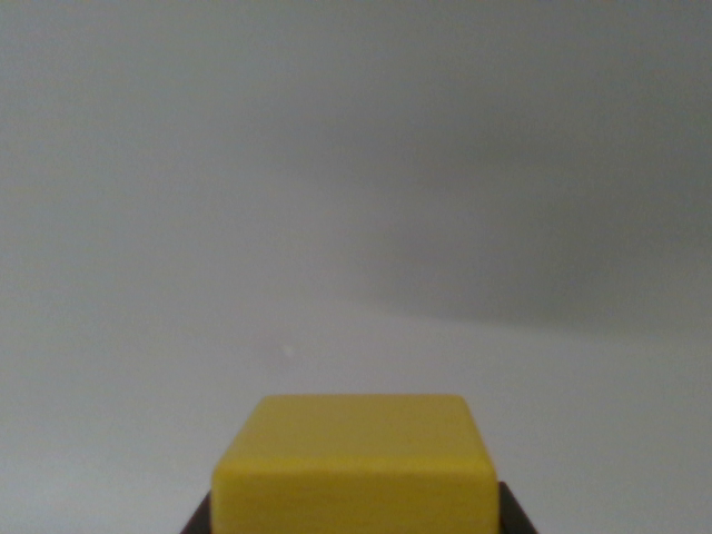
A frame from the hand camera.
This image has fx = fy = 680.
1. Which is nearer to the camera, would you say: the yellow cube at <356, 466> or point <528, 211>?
yellow cube at <356, 466>
